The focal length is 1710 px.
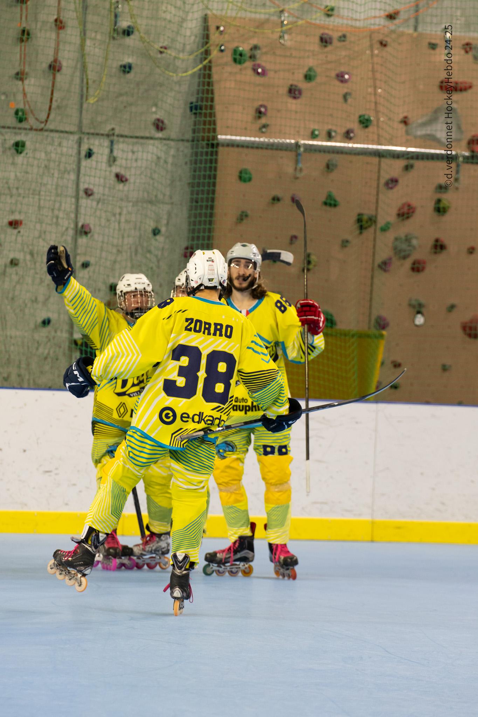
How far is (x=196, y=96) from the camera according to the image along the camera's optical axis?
14.2m

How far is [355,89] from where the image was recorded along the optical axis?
1411cm

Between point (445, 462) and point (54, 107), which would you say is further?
point (54, 107)

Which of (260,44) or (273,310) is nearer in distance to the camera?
(273,310)

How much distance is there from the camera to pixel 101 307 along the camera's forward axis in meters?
7.74

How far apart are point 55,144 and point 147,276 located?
1395mm

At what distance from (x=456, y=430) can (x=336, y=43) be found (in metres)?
4.59

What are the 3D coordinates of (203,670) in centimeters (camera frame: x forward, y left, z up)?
(415, 9, -76)

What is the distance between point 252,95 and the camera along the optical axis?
46.2ft

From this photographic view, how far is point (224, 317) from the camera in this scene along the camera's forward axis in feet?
19.3

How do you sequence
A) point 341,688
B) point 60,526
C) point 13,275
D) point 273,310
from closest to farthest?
1. point 341,688
2. point 273,310
3. point 60,526
4. point 13,275

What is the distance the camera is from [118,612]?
5680 mm

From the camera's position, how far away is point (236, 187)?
14.1 m

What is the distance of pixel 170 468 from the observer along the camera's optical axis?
746 centimetres

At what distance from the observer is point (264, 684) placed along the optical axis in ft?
12.9

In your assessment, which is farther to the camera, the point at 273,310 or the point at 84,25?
the point at 84,25

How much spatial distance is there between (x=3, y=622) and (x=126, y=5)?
9.19 meters

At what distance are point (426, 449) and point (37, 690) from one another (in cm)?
745

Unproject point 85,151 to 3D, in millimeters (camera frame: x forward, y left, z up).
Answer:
(13898, 1249, 1684)

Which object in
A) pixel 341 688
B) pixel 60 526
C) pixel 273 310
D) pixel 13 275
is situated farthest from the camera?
pixel 13 275

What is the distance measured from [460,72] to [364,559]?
6064 mm

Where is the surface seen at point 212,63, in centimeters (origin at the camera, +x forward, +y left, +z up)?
(1405, 22, 242)

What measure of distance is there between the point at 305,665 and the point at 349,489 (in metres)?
6.30
